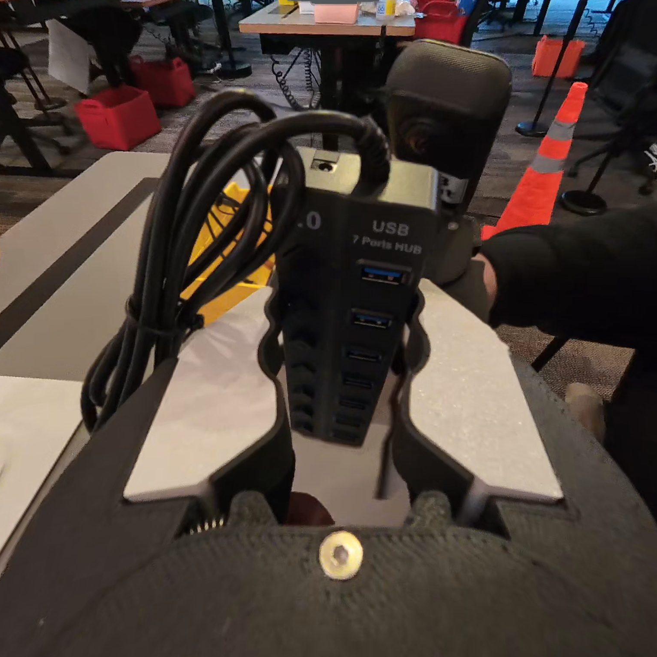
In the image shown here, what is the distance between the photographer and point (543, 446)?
0.067 m

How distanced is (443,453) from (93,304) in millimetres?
569

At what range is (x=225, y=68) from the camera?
343.5cm

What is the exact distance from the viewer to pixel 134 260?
56.9 centimetres

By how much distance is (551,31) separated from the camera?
4465mm

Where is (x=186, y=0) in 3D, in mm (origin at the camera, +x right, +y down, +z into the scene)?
(-1276, -2975, 3083)

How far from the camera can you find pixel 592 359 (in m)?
1.241

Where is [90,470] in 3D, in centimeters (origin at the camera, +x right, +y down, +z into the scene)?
(-4.3, 2.6, 6.7)

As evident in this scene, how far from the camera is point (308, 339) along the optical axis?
0.135m

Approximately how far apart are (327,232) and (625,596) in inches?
3.62

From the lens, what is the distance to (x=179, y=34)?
330.0cm

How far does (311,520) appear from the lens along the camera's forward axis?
1.043 ft

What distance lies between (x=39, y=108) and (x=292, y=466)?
4.104 m

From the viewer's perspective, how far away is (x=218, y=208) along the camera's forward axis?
19.14 inches

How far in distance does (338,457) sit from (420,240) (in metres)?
0.305

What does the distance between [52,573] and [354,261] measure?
0.291ft

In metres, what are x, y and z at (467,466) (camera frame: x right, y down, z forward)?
(0.026, 0.025, 0.065)

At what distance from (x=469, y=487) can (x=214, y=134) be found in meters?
3.202
